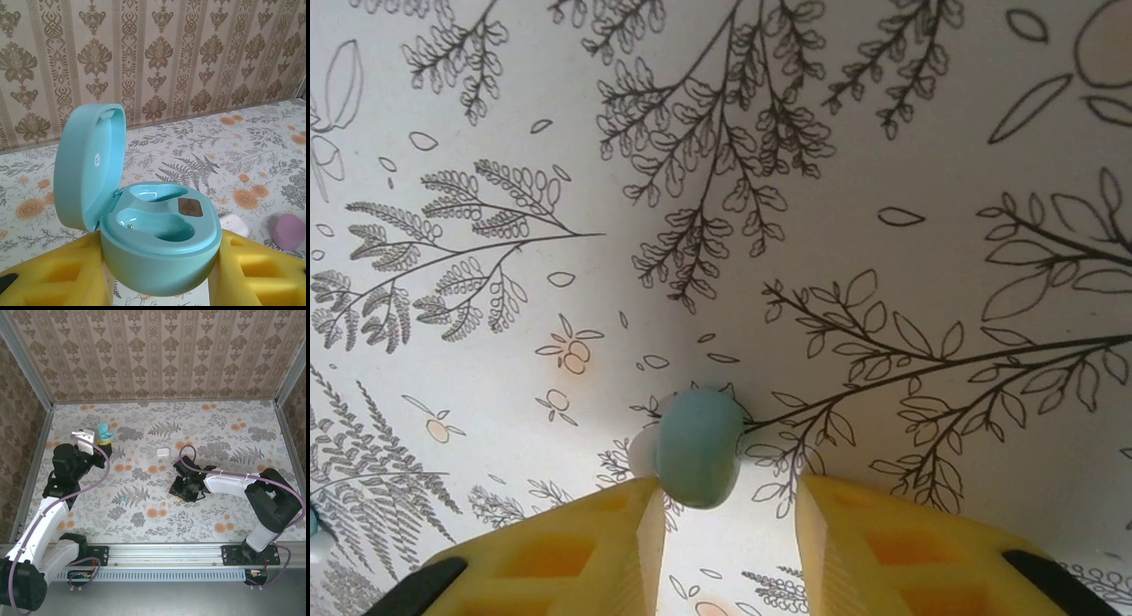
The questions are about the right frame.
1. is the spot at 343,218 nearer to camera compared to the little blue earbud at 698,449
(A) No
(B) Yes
A
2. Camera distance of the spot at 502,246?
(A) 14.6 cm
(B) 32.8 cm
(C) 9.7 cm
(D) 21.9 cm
C
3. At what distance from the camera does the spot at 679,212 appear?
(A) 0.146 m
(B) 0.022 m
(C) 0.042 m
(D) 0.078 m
D
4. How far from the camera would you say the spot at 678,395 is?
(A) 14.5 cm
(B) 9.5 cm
B
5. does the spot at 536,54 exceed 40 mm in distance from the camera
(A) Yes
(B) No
A
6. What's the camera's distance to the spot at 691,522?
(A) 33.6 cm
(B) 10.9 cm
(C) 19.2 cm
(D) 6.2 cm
B
